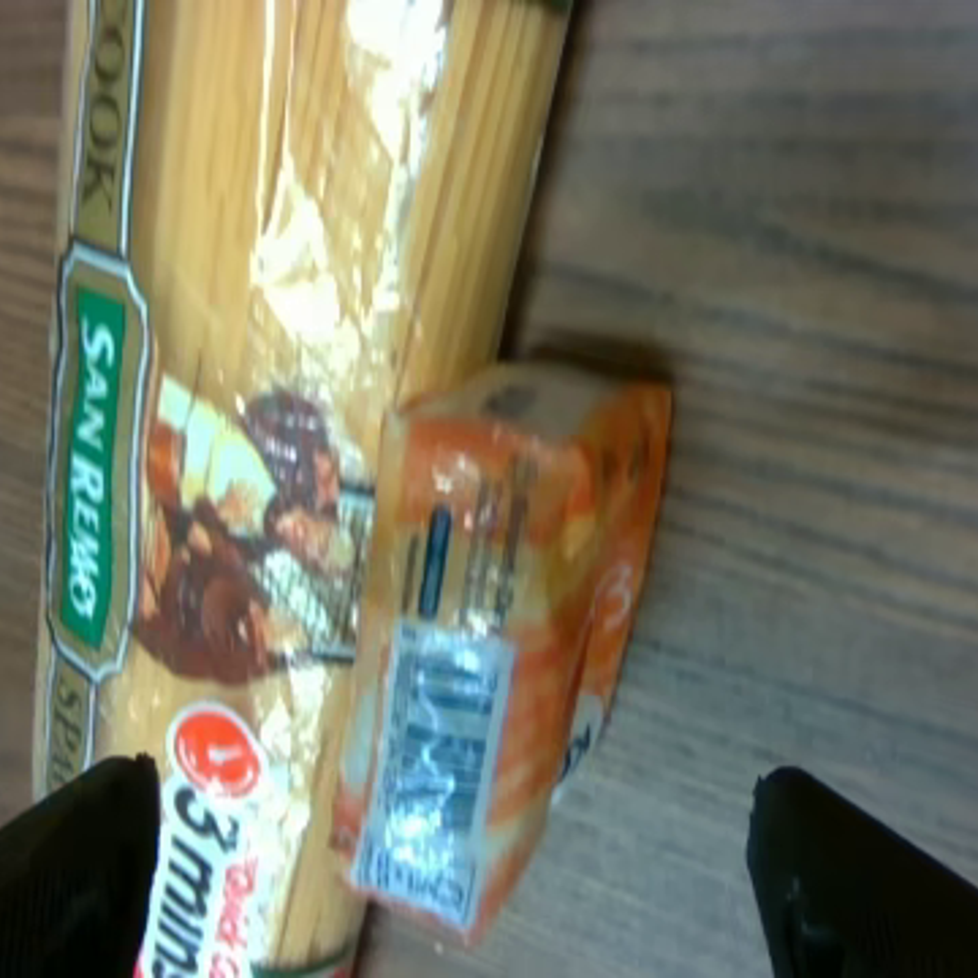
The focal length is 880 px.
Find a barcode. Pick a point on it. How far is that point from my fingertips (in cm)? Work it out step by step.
Where the fingertips would meet: at (454, 808), depth ≈ 9.5 cm
Barcode: at (425, 846), depth ≈ 11.7 cm
Ahead = object depth − fingertip depth = 11.7 − 9.5 = 2.2 cm
Right of the fingertips ≈ -0.4 cm
Down from the fingertips ≈ 1.3 cm
Straight-line distance = √(ahead² + right² + down²) = √(2.2² + (-0.4)² + 1.3²) = 2.6 cm
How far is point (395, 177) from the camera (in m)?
0.123
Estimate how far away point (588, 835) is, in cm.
17.0
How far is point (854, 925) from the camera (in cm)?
7.1
